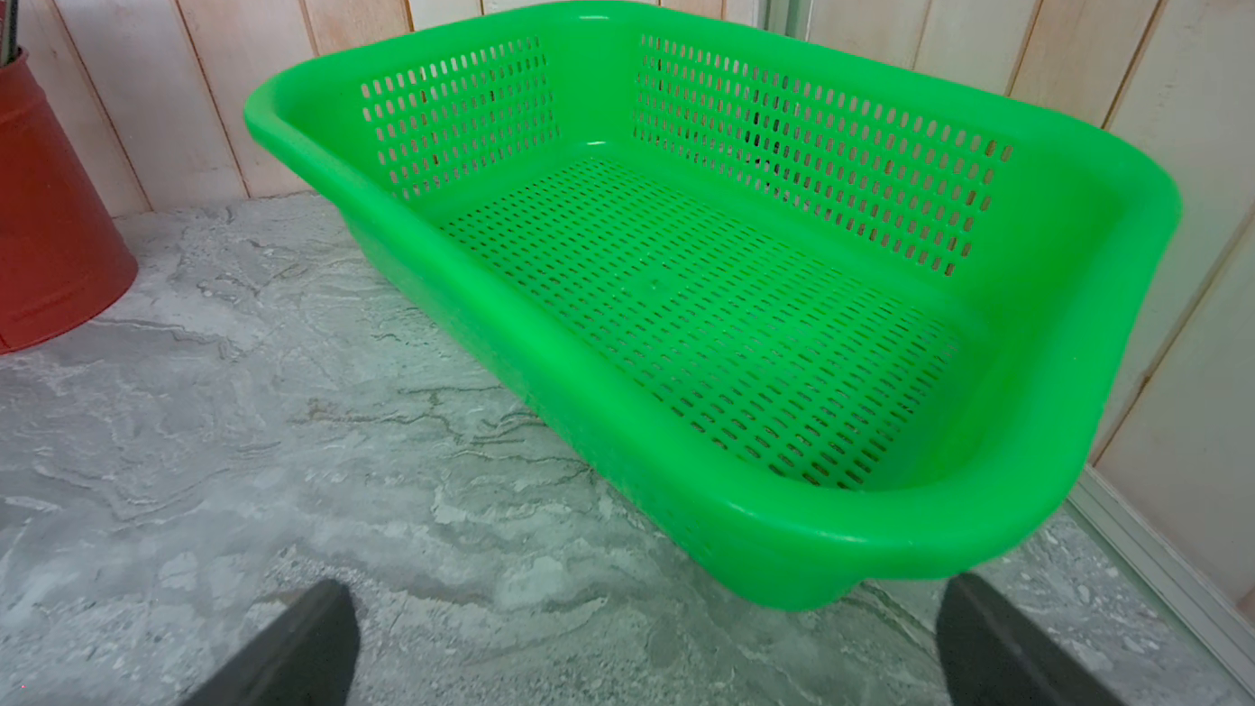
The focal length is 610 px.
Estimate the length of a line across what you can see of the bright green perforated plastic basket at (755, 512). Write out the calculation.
Actual span ~ 27.5 cm
Opposite edges: (313, 187), (1102, 414)
Span in the image = sqrt((1102 - 313)**2 + (414 - 187)**2) = 821 px
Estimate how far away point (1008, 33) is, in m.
0.313
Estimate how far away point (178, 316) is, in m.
0.327
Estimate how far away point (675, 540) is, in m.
0.215
